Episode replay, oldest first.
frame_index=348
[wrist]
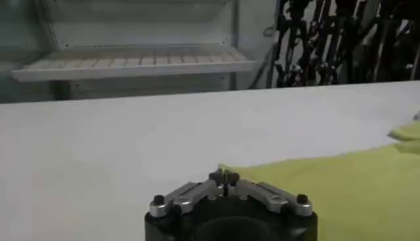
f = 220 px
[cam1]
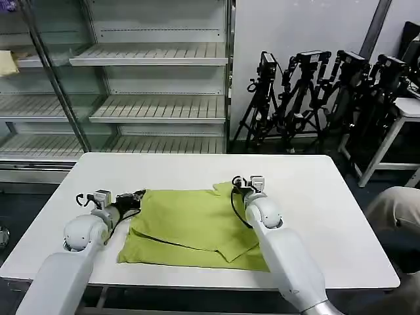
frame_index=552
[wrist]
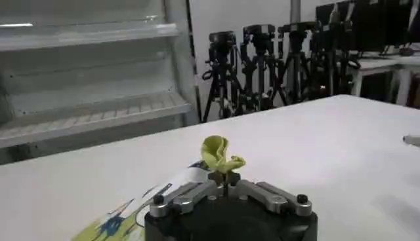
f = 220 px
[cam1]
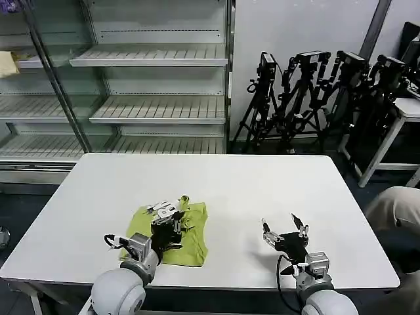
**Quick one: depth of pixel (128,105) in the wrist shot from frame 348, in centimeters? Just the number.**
39.2

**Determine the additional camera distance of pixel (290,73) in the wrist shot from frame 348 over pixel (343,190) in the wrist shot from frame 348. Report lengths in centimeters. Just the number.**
82.9

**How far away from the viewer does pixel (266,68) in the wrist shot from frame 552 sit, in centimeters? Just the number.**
146.4

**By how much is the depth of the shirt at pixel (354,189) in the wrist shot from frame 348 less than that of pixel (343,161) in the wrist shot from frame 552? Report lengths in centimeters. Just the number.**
16.5

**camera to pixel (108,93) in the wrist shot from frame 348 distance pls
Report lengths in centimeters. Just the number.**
117.1

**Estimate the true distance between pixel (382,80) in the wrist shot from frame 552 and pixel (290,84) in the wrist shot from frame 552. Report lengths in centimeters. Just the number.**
80.3

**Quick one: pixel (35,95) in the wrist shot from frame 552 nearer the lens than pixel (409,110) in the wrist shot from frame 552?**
No.

